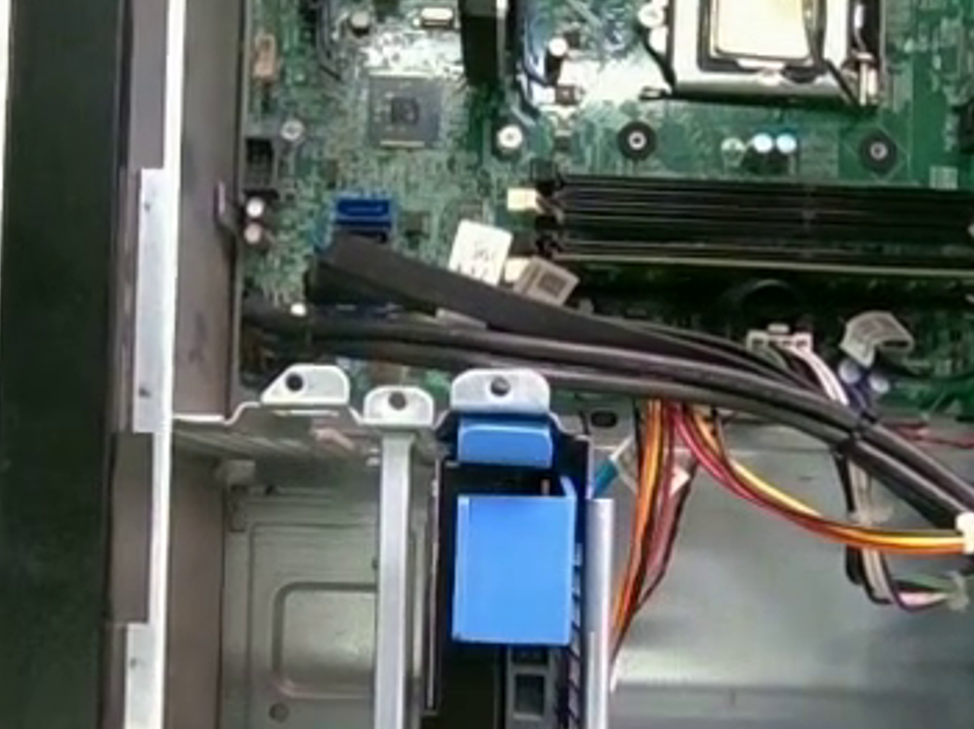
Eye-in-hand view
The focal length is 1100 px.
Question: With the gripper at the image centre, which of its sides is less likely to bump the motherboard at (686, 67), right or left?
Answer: Left

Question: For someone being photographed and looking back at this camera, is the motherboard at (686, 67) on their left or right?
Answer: Left

